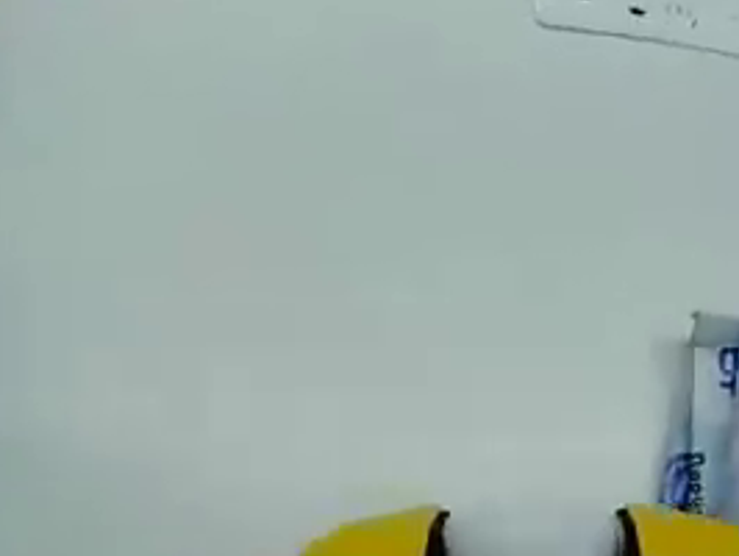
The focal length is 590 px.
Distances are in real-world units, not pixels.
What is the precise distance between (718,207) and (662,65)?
9.9cm

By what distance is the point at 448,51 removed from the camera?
28.4cm

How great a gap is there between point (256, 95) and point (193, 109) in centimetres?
3.4

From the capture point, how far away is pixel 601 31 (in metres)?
0.287

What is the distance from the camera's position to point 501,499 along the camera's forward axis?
6.73 inches

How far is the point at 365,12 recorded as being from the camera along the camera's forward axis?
308mm

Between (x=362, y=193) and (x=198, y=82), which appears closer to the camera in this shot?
(x=362, y=193)

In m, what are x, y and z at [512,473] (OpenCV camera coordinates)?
(0.043, 0.062, 0.175)

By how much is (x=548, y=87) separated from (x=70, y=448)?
262mm

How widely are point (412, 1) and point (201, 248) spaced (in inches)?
7.38

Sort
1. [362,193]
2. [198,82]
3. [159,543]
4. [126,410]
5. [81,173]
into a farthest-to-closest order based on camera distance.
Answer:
[198,82] > [81,173] > [362,193] > [126,410] > [159,543]

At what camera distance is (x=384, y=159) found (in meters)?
0.248

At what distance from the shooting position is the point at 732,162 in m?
0.232

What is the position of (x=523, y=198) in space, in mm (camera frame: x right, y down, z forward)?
(62, -32, 230)

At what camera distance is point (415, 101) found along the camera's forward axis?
26.5 centimetres

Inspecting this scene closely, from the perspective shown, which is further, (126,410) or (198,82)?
(198,82)

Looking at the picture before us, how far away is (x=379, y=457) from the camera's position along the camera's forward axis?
183 mm

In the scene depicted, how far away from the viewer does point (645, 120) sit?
24.8 centimetres

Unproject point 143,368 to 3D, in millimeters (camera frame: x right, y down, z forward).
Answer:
(-86, 33, 207)

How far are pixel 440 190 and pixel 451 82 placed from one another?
0.226ft

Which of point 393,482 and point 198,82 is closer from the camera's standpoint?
point 393,482

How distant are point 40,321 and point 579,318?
219 mm

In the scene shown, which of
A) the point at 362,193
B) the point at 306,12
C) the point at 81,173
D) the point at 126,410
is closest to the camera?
the point at 126,410
